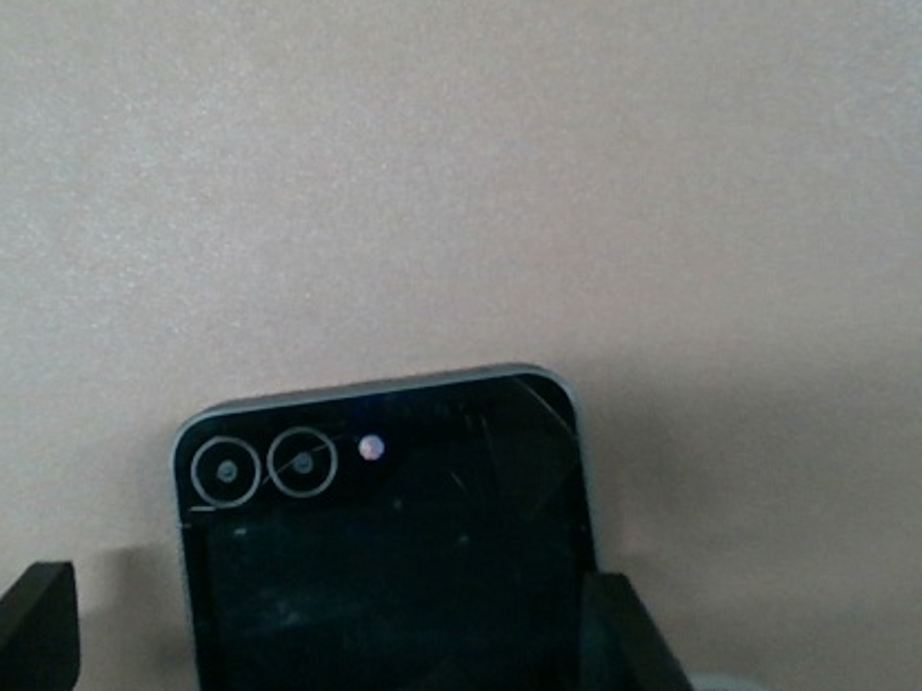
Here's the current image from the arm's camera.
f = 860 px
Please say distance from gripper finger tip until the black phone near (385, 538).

about 1.8 centimetres

